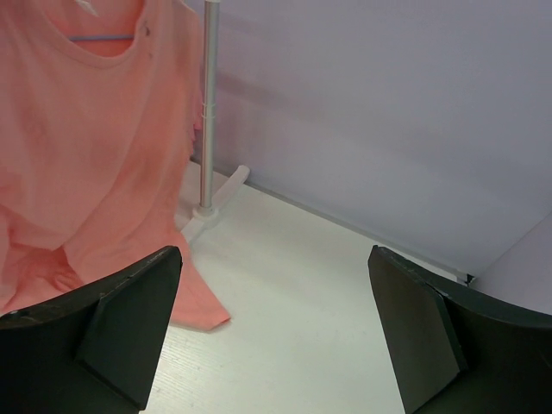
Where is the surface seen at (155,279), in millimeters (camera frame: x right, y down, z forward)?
(-42, 26, 121)

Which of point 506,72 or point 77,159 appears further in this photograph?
point 506,72

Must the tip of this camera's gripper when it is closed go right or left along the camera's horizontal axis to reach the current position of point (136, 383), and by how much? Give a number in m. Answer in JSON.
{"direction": "left", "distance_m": 0.042}

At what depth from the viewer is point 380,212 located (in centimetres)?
79.3

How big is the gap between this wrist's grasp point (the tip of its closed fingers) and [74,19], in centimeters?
41.9

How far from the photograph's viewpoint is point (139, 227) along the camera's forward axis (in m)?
0.64

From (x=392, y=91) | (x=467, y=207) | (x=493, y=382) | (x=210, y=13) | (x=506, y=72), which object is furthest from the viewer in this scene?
(x=467, y=207)

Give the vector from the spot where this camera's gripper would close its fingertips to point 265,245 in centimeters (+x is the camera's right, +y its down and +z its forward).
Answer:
(-1.7, 6.4, 57.7)

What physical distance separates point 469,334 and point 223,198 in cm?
72.4

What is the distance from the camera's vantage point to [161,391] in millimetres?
496

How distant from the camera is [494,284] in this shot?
72.1 centimetres

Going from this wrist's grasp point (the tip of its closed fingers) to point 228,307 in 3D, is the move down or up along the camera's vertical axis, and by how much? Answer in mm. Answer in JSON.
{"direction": "down", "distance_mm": 162}

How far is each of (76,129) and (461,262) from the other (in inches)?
32.40

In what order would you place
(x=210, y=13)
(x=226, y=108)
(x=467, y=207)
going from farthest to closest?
(x=226, y=108) → (x=467, y=207) → (x=210, y=13)

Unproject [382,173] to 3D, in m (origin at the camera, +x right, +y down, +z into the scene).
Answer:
(0.237, -0.069, 0.733)

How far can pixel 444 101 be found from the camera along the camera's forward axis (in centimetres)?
60.2

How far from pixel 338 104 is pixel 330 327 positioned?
0.43m

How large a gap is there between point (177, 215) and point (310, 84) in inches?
15.25

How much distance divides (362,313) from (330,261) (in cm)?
12.6

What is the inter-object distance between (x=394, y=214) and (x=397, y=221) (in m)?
0.02

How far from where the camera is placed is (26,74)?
39.0cm

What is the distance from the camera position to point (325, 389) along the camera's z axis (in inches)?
21.47

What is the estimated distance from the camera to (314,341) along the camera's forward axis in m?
0.60

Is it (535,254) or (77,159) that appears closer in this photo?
(77,159)

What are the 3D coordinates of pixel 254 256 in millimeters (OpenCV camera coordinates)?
(-39, 105, 700)

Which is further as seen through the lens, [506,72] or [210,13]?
[506,72]

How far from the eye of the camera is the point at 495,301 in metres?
0.08
